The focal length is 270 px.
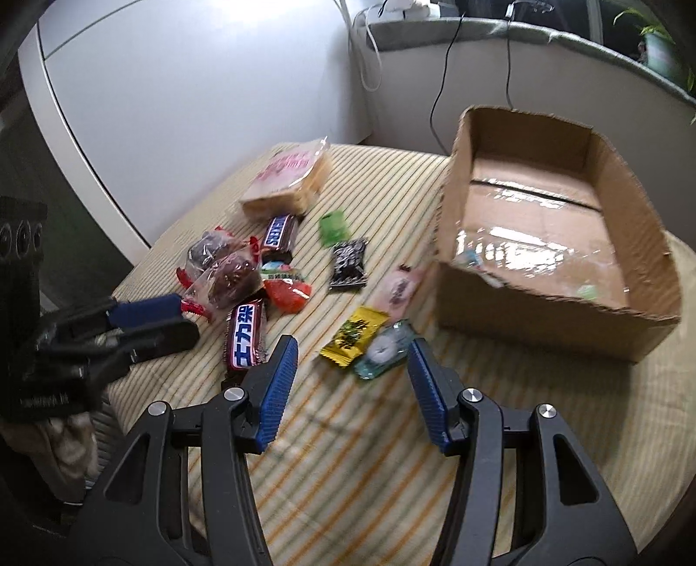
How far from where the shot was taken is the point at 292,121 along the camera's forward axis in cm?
48.0

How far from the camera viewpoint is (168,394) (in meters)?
0.17

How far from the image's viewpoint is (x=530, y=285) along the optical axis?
0.16m

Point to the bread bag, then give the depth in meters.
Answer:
[287,179], 0.265 meters

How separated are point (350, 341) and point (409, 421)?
0.196ft

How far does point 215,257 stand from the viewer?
23.3cm

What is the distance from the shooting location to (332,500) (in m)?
0.11

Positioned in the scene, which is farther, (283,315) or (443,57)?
(443,57)

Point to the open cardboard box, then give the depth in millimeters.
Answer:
(544, 314), 101 millimeters

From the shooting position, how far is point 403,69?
471 mm

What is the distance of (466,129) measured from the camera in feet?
0.76

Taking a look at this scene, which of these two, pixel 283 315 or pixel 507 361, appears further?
pixel 283 315

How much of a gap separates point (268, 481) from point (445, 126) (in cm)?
66.3

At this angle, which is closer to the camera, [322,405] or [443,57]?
[322,405]

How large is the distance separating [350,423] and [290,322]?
0.09m

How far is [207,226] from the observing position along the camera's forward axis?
31.3 centimetres

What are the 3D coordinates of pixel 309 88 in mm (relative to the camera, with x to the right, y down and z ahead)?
(-86, -400, 472)

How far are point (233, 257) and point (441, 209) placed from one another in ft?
0.50

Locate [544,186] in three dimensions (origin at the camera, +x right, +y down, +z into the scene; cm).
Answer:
(20.3, -9.1, 21.5)
